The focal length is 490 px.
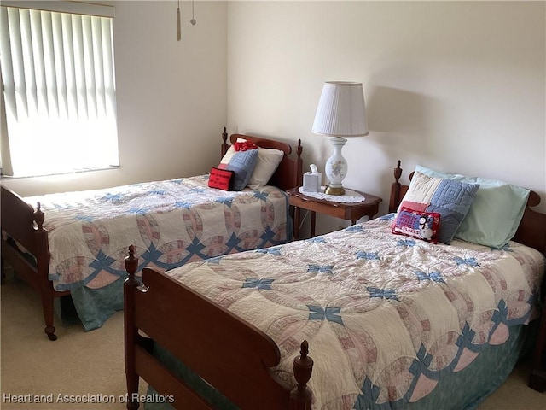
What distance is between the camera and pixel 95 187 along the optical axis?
399cm

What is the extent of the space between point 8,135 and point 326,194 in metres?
2.31

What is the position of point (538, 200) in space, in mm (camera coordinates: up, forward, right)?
(26, 2666, 1459)

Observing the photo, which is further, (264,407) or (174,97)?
(174,97)

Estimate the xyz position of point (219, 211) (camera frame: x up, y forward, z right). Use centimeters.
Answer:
(-5, 347, -38)

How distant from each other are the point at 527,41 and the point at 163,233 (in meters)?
2.45

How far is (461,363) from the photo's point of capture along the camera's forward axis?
212cm

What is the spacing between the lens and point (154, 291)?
1958mm

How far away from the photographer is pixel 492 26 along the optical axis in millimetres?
2779

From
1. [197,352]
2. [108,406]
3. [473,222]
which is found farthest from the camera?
[473,222]

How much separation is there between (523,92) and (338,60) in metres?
1.36

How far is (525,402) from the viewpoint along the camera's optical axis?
8.02ft

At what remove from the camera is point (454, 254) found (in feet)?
8.25

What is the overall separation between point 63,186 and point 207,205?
124cm

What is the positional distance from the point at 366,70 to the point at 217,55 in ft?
5.38

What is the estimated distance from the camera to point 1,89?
340cm

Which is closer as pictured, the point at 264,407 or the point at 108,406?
the point at 264,407

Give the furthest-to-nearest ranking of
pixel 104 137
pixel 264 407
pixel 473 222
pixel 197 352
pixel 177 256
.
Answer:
pixel 104 137, pixel 177 256, pixel 473 222, pixel 197 352, pixel 264 407

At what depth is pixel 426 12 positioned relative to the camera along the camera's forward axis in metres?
3.05

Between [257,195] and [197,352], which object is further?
[257,195]

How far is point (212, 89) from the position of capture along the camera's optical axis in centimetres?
454

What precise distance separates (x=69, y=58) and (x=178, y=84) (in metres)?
0.95

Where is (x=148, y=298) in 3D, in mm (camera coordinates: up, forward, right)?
(-385, 2000, -511)
